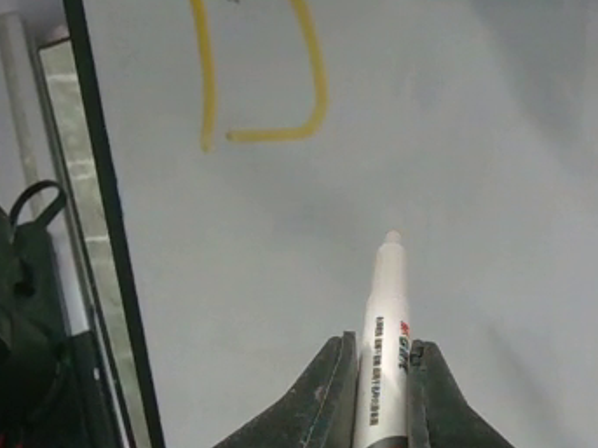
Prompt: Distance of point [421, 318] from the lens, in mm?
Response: 232 mm

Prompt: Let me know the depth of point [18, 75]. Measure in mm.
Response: 565 mm

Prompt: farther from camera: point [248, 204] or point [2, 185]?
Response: Point [2, 185]

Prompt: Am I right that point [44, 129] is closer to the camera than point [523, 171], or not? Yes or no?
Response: No

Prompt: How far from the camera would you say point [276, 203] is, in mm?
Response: 229 mm

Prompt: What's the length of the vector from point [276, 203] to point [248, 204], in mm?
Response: 9 mm

